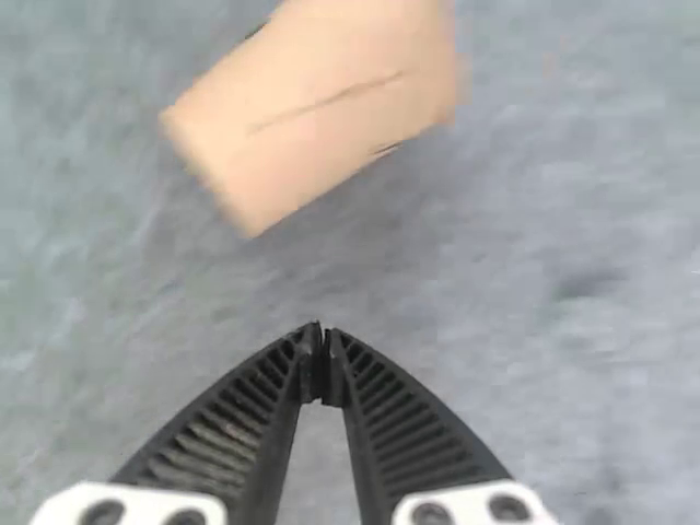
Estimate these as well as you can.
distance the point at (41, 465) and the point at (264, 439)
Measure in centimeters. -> Estimated: 14.3 centimeters.
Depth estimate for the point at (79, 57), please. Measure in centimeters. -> Somewhere near 18.9 centimeters.
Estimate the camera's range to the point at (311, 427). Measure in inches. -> Looks like 8.5 inches.
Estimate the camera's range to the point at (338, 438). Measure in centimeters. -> 22.0 centimeters.
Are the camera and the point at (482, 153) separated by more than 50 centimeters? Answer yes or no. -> no
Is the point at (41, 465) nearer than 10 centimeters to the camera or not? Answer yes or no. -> no
